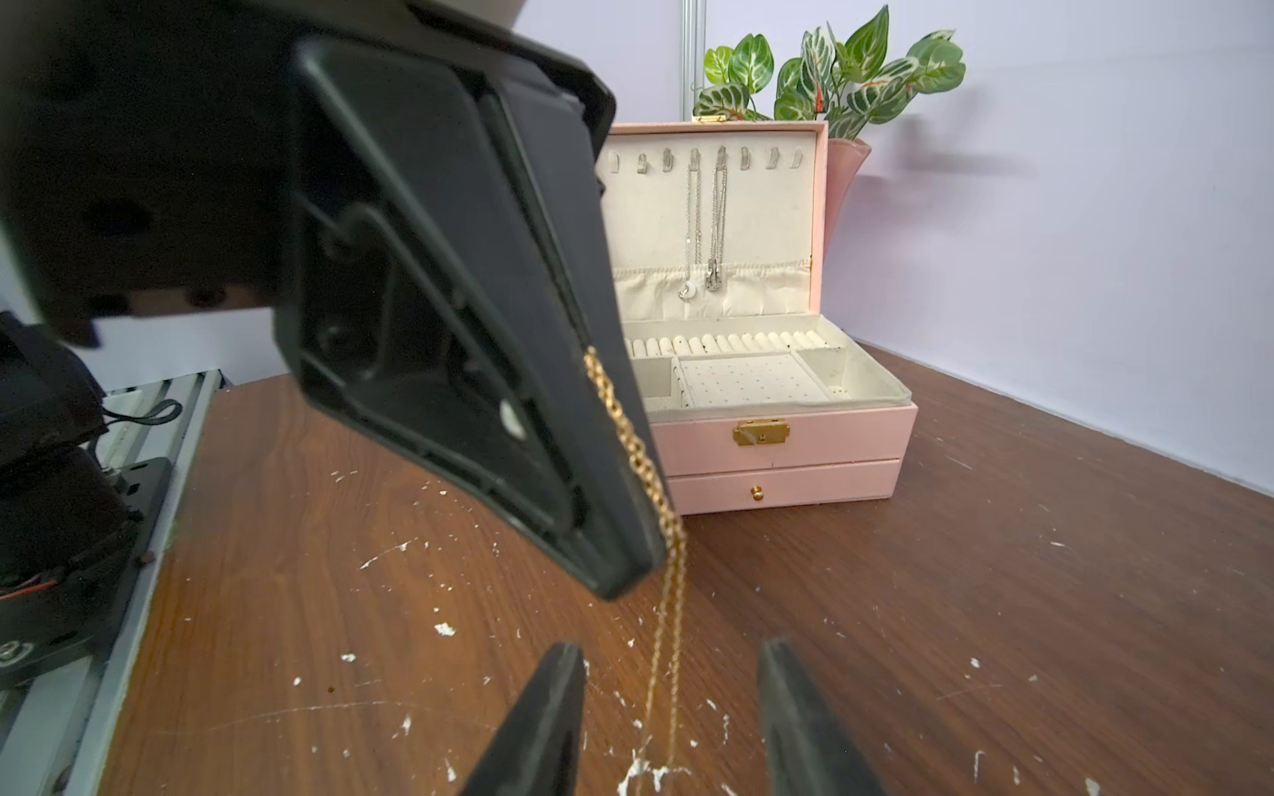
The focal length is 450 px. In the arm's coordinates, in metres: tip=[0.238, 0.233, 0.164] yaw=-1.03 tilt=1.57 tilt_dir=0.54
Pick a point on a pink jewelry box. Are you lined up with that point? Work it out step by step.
Pink jewelry box: pixel (813, 442)
Where the gripper would land if it went straight down: (650, 653)
Error right in the image ≈ 0.114 m
Error up in the image ≈ 0.210 m
Image right, in the arm's axes = (cos(yaw), sin(yaw)) = (cos(-1.03), sin(-1.03)) = (0.515, -0.857)
Image up, in the arm's axes = (-sin(yaw), cos(yaw)) = (0.857, 0.515)
Move = error right × image right + error up × image up = 0.114 × (0.515, -0.857) + 0.210 × (0.857, 0.515) = (0.239, 0.010) m
Target = tip + move = (0.238, 0.233) + (0.239, 0.010) = (0.477, 0.243) m
Length of the move = √(0.239² + 0.010²) = 0.239 m
Lined up (within 0.02 m)? 0.239 ≥ 0.02, so no
